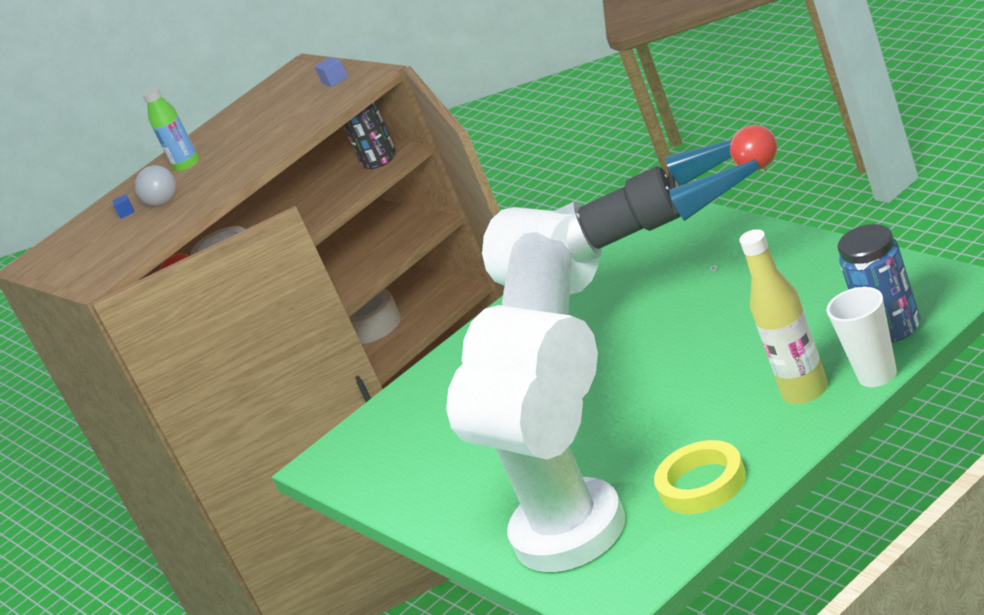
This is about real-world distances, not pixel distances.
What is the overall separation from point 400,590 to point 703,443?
1191 mm

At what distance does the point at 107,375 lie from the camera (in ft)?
10.89

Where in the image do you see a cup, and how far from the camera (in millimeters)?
[864, 334], 2457 millimeters

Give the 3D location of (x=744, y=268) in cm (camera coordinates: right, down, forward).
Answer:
(35.0, -5.4, 284.0)

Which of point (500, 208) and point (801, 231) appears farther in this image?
point (500, 208)

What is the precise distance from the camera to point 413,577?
3.56 m

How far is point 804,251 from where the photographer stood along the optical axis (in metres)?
2.82

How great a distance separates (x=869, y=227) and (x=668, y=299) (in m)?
0.38

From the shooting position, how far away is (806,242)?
2839 millimetres

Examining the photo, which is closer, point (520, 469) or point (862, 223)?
point (520, 469)

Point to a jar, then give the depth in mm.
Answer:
(881, 273), 2510 mm

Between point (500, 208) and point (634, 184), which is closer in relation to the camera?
point (634, 184)

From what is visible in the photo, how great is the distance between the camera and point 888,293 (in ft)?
8.28

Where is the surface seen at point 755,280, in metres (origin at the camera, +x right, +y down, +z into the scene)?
(0.316, -0.033, 2.462)

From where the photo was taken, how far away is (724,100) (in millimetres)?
4728

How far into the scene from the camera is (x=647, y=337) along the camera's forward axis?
9.130 ft

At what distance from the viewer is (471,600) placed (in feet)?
11.53

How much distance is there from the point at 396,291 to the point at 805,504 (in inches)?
35.35

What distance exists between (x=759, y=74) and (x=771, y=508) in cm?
252.1
